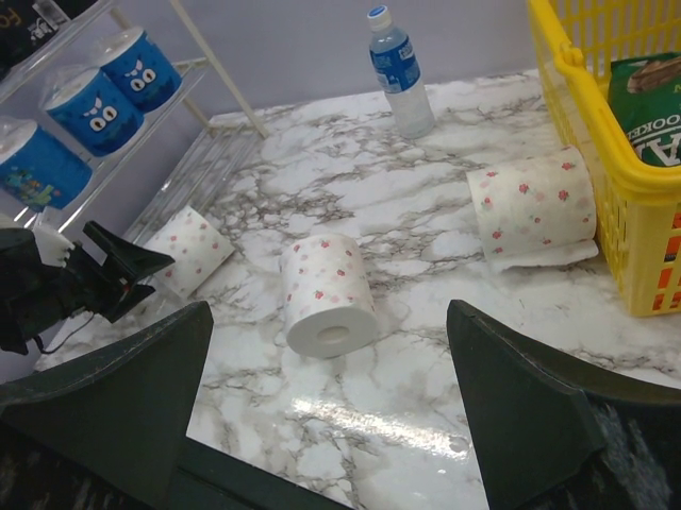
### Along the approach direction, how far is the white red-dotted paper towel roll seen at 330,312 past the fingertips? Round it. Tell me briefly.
16 centimetres from the fingertips.

